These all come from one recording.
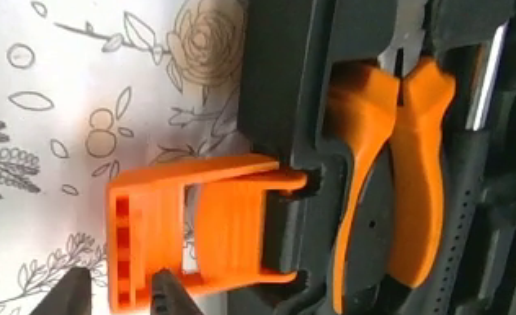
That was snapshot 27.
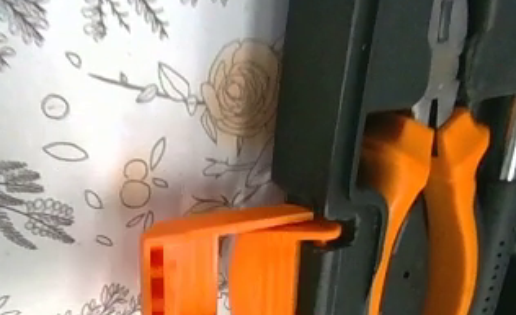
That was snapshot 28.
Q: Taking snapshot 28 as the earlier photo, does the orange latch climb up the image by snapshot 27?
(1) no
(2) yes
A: (2) yes
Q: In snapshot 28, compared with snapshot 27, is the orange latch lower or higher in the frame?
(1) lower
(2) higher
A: (1) lower
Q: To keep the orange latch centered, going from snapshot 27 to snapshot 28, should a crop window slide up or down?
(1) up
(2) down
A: (2) down
